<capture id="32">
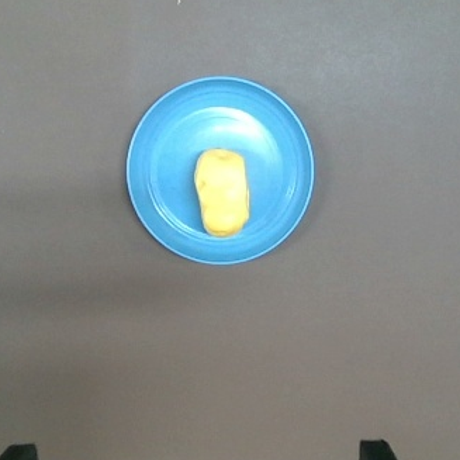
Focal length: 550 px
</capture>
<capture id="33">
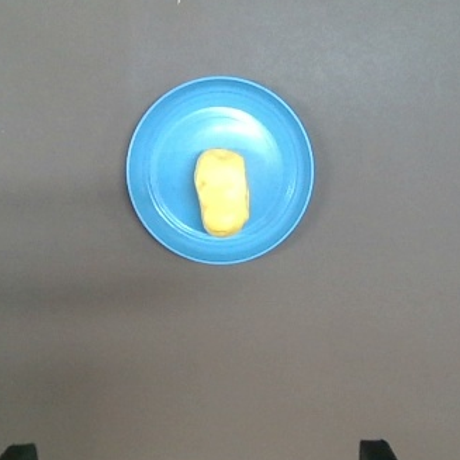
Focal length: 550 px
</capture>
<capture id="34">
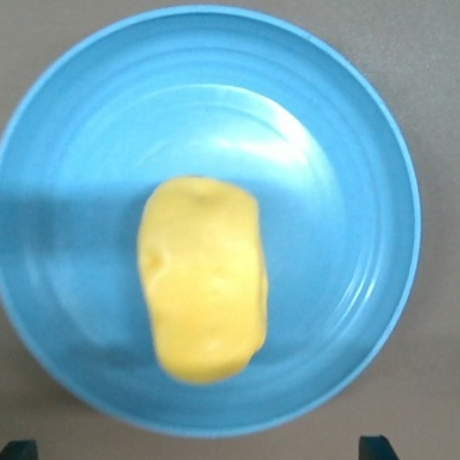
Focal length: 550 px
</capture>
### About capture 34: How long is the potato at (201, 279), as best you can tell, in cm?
8.8 cm.

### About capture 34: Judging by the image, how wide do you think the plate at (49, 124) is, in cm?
19.5 cm.

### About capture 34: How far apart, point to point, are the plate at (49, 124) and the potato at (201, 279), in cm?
10.3 cm.

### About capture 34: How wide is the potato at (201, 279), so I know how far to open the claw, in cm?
5.2 cm.

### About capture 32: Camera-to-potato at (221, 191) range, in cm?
54.7 cm.

